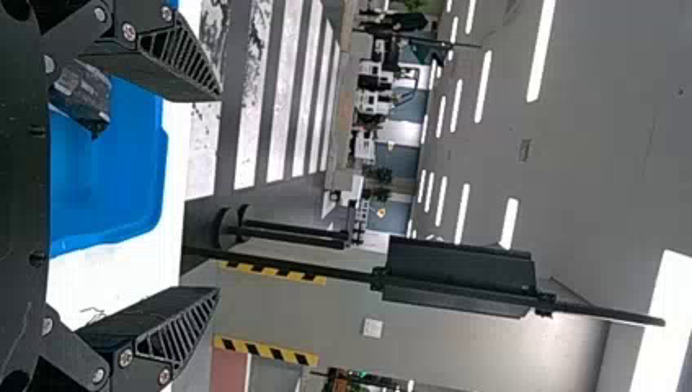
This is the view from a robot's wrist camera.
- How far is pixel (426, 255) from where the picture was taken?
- 1727mm
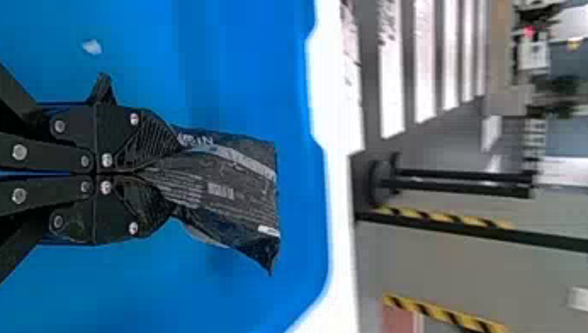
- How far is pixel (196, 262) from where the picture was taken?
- 274mm
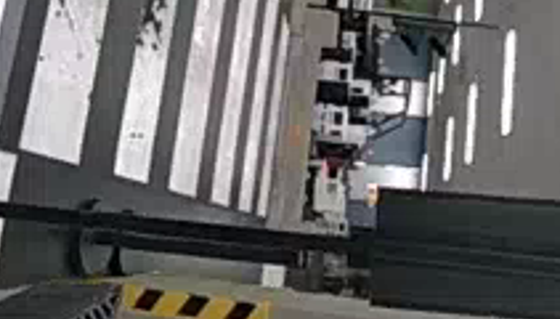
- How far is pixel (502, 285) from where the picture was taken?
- 1567mm
